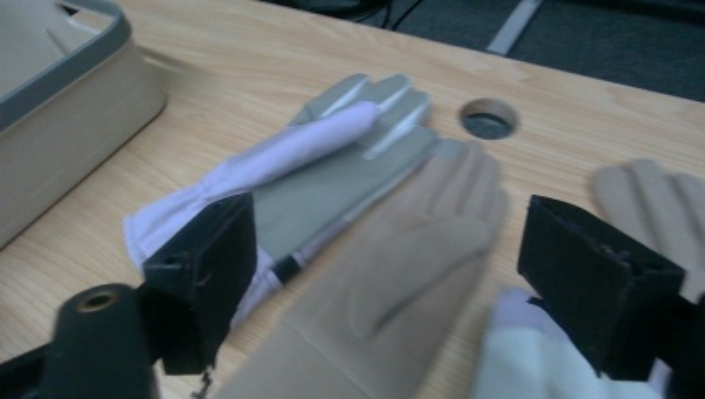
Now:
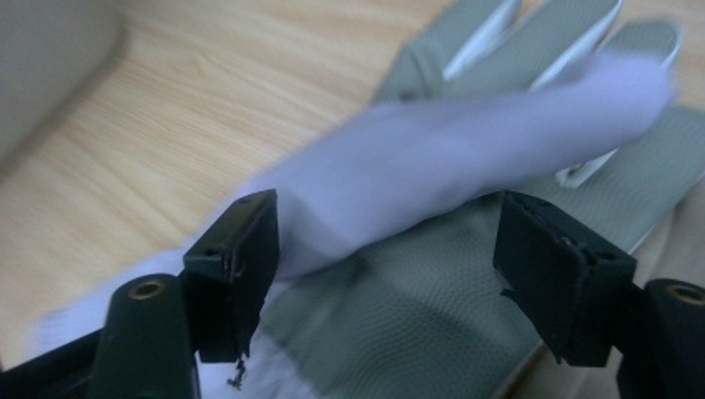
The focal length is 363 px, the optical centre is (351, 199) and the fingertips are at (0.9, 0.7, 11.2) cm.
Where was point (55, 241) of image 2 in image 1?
[124, 200]
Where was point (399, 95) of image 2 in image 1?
[296, 123]
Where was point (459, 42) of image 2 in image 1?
[332, 101]
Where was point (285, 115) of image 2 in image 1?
[247, 139]
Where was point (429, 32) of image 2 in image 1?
[319, 98]
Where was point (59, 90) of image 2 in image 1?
[131, 128]
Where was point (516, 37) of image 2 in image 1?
[354, 99]
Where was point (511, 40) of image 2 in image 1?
[355, 100]
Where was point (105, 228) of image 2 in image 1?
[150, 193]
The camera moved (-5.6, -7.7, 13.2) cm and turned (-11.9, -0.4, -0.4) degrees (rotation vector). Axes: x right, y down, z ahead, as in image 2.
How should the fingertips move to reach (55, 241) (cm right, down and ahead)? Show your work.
Same point in image 1: (124, 200)
Lens distortion: small
Without the rotation = (124, 200) rotated by (11.9, 0.4, 0.4) degrees = (123, 122)
Disparity in y = 122 - 241 = -119 px
Pixels from centre = 122 - 199 = -77 px
Depth = (focal length · move down - pixels from centre · move ahead) / disparity = (363 · (-7.7) - (-77) · 13.2) / (-119) = (-2795.1 - (-1016.4)) / (-119) = -1778.7 / (-119) = 14.9 cm
Right of the camera ≈ -12.3 cm
Down from the camera ≈ 1.8 cm
From the fingertips = (right, down, depth) - fingertips = (-12.3, 1.8, 14.9) - (0.9, 0.7, 11.2) = (-13.2, 1.1, 3.7) cm
Would the fingertips close on that exact spot? no
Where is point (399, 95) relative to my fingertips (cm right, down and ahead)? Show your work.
Same point in image 1: (296, 123)
Lens distortion: small
Without the rotation = (296, 123) rotated by (11.9, 0.4, 0.4) degrees = (296, 39)
Disparity in x = 296 - 399 = -103 px
Pixels from centre = 296 - 351 = -55 px
Depth = (focal length · move right - pixels from centre · move ahead) / disparity = (363 · (-5.6) - (-55) · 13.2) / (-103) = (-2032.8 - (-726)) / (-103) = -1306.8 / (-103) = 12.7 cm
Right of the camera = (x - centre x) · depth / focal length = (399 - 351) · 12.7 / 363 = 1.7 cm
Down from the camera = (y - centre y) · depth / focal length = (95 - 199) · 12.7 / 363 = -3.6 cm
From the fingertips = (right, down, depth) - fingertips = (1.7, -3.6, 12.7) - (0.9, 0.7, 11.2) = (0.8, -4.3, 1.5) cm
Would the fingertips close on that exact spot? no
